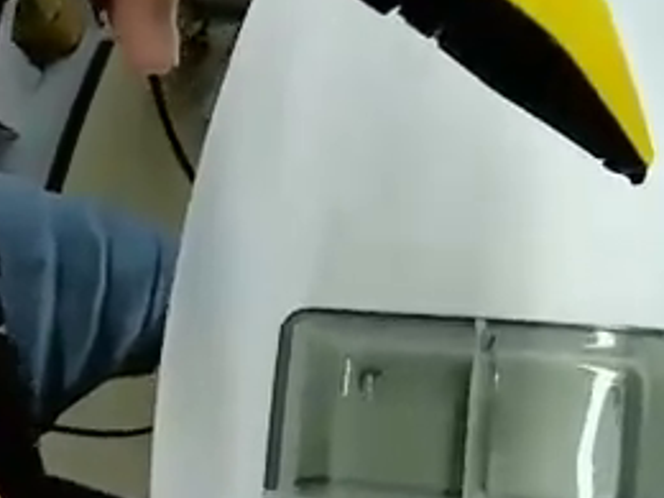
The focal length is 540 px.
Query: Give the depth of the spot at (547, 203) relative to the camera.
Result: about 191 mm
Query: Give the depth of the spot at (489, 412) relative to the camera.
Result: about 170 mm
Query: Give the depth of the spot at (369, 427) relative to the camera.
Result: about 183 mm
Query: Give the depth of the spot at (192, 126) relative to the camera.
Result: about 1267 mm
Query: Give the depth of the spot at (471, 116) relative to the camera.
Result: about 215 mm
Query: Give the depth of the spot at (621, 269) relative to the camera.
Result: about 174 mm
